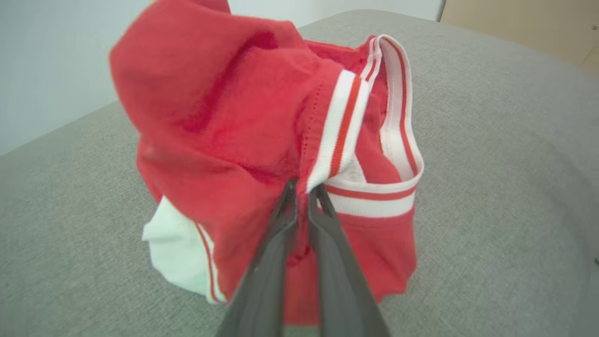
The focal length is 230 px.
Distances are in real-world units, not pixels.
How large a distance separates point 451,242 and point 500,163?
10.1 centimetres

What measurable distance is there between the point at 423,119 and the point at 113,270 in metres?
0.267

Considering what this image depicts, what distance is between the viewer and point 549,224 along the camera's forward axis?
159 mm

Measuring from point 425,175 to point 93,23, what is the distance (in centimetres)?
52.3

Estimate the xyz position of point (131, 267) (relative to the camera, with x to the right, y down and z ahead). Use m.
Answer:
(-0.099, 0.051, 0.127)

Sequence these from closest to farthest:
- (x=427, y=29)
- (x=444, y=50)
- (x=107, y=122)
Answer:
(x=107, y=122) < (x=444, y=50) < (x=427, y=29)

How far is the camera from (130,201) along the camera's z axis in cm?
15.4

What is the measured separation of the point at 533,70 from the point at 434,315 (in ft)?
1.237

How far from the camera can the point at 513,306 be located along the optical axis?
0.414 ft

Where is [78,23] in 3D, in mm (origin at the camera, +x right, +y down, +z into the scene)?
(-348, -243, 325)

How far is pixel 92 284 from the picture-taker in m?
0.121

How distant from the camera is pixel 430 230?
0.151 m

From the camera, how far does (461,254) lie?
143 mm

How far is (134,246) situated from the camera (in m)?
0.135

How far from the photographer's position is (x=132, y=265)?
128 mm

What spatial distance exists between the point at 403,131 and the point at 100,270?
212 millimetres

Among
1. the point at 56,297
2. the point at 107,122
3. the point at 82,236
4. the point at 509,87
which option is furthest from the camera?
the point at 509,87

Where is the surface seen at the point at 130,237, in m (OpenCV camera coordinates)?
(-0.108, 0.037, 0.138)

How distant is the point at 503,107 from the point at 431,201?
17.0 cm

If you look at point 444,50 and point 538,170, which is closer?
point 538,170

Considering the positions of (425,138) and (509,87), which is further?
(509,87)

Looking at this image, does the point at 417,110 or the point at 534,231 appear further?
the point at 417,110

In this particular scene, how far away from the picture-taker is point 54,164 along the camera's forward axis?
181mm
